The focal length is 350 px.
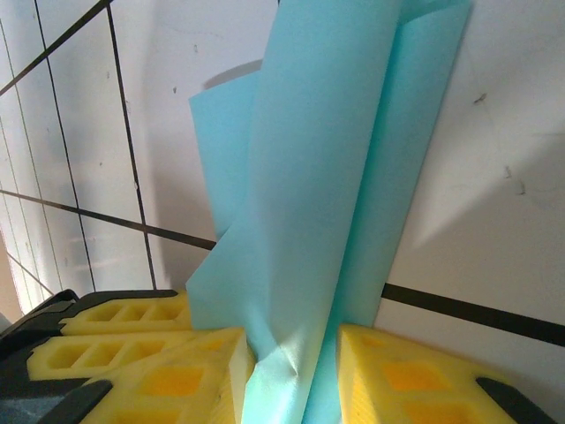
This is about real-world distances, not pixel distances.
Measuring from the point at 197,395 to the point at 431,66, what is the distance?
7.3cm

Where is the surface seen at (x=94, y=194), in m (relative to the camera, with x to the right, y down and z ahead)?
(-0.111, -0.012, 0.206)

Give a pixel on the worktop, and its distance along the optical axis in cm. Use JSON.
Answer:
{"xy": [495, 194], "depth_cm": 6.2}

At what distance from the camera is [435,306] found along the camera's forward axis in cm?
7.4

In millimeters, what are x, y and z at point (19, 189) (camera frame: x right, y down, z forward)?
(-276, -28, 364)

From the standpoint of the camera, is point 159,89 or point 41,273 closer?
point 159,89

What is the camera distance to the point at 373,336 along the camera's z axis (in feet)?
0.267

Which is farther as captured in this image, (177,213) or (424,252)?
(177,213)

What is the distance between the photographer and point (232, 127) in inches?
4.03

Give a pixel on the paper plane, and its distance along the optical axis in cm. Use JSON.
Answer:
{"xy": [335, 159], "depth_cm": 7.3}

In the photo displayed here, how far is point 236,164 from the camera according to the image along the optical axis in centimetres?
10.5

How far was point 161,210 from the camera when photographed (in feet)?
0.498

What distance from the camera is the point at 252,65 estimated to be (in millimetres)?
96

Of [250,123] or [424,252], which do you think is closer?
[424,252]

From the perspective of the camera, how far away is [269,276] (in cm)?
9.0

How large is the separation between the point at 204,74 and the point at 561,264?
105 millimetres

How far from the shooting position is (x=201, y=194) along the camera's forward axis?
0.127m

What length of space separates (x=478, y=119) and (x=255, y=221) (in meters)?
0.054

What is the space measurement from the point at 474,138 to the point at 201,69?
0.085m
